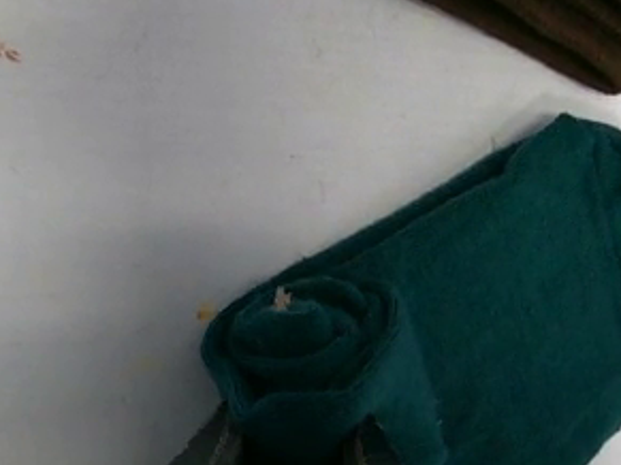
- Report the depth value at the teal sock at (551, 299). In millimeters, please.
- about 188 mm
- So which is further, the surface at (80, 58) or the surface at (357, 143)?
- the surface at (357, 143)
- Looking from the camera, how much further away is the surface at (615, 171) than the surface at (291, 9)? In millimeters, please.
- about 39 mm
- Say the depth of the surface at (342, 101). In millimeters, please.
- about 160 mm
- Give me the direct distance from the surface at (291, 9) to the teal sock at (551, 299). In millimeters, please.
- about 88 mm
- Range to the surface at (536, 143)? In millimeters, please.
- about 180 mm
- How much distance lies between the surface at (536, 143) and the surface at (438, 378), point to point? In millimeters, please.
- about 54 mm
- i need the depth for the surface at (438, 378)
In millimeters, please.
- about 179 mm
